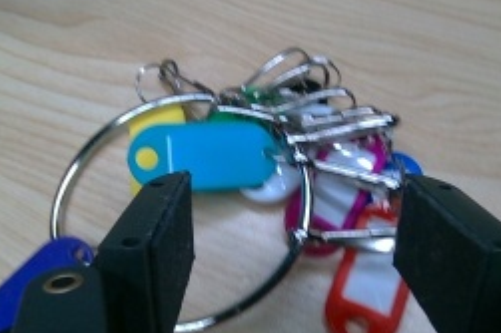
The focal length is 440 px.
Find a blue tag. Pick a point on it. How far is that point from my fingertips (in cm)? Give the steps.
Where the fingertips would meet: at (295, 216), depth ~ 11.2 cm
Blue tag: at (222, 150), depth ~ 14.0 cm
Ahead = object depth - fingertip depth = 14.0 - 11.2 = 2.8 cm
Right of the fingertips ~ -2.1 cm
Down from the fingertips ~ -2.0 cm
Distance = sqrt(ahead**2 + right**2 + down**2) = sqrt(2.8**2 + (-2.1)**2 + (-2.0)**2) = 4.0 cm
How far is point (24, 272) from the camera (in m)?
0.124
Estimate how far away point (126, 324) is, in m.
0.072
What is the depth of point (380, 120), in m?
0.144
